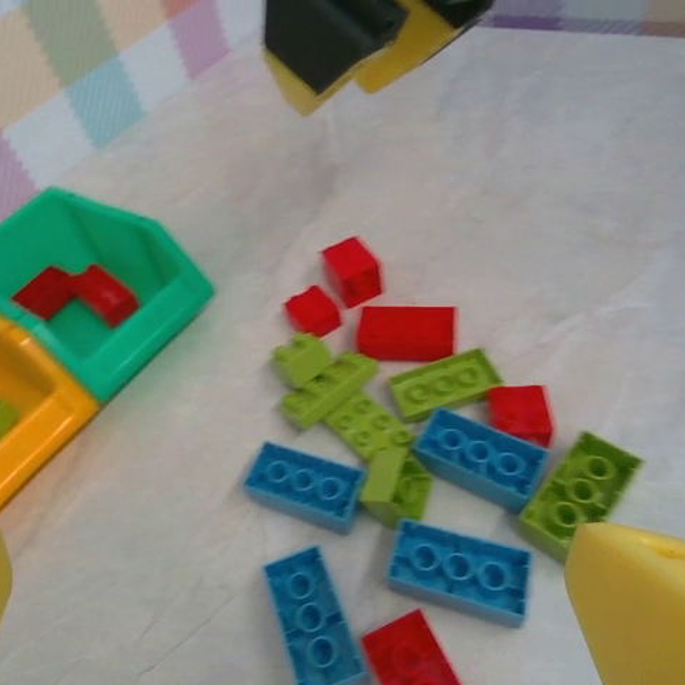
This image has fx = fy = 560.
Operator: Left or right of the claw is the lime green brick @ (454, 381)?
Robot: Right.
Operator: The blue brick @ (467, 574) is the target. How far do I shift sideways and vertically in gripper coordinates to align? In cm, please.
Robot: 8.7 centimeters right, 14.2 centimeters down.
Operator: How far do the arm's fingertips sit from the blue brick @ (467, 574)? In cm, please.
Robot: ~20.6 centimeters.
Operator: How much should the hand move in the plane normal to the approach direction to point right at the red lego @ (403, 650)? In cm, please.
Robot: 5.4 centimeters right, 16.1 centimeters down.
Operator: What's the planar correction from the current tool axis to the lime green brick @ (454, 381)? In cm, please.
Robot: 10.6 centimeters right, 10.0 centimeters down.
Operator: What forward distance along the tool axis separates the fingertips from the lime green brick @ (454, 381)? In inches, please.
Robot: ~9.2 inches.
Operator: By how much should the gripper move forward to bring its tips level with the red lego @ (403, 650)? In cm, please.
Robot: ~9.6 centimeters.
